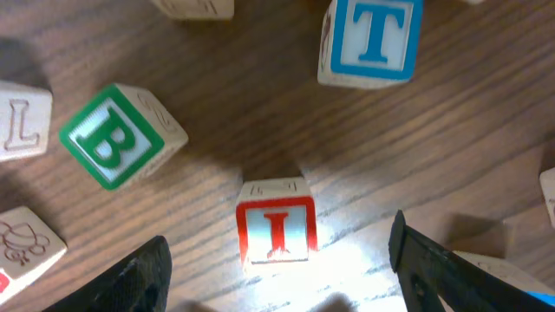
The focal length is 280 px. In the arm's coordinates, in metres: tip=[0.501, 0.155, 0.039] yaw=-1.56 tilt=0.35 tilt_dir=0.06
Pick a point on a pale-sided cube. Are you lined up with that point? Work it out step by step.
Pale-sided cube: at (124, 135)
Going straight down, the gripper lands at: (275, 243)
Gap right in the picture ≈ -0.056 m
Gap up in the picture ≈ 0.042 m
Picture right, in the arm's axes = (cos(yaw), sin(yaw)) = (cos(-1.56), sin(-1.56)) = (0.011, -1.000)
Picture up, in the arm's axes = (-sin(yaw), cos(yaw)) = (1.000, 0.011)
Move = gap right × picture right + gap up × picture up = -0.056 × (0.011, -1.000) + 0.042 × (1.000, 0.011) = (0.041, 0.056) m
Target = tip + move = (0.501, 0.155) + (0.041, 0.056) = (0.542, 0.211) m
Distance to move = √(0.041² + 0.056²) = 0.069 m
Lined up (within 0.02 m)? 0.069 ≥ 0.02, so no
